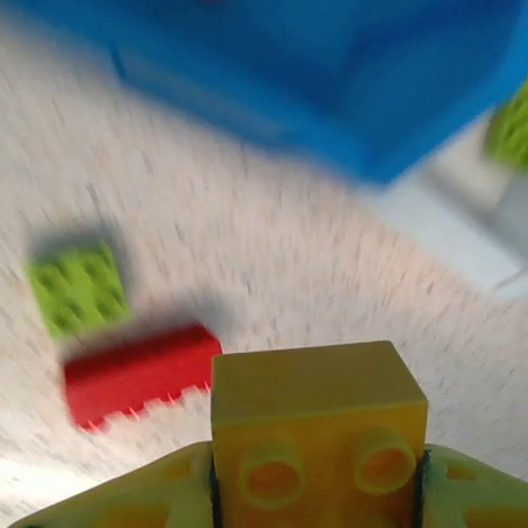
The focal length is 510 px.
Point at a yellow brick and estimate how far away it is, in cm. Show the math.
Location: (318, 428)
Edge pixels: (217, 473), (413, 473)
Apparent span = 413 − 217 = 196 px
Actual span ≈ 2.9 cm
Depth = focal length × actual span ÷ apparent span = 510 × 2.9 ÷ 196 = 7.5 cm
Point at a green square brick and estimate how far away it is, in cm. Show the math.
Location: (77, 284)
Edge pixels: (66, 251), (91, 330)
Apparent span = √((91 − 66)² + (330 − 251)²) = 83 px
Actual span ≈ 3.2 cm
Depth = focal length × actual span ÷ apparent span = 510 × 3.2 ÷ 83 = 19.7 cm
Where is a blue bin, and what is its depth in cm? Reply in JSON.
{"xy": [350, 73], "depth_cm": 24.5}
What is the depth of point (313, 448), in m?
0.08
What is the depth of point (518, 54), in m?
0.16
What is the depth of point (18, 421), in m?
0.21
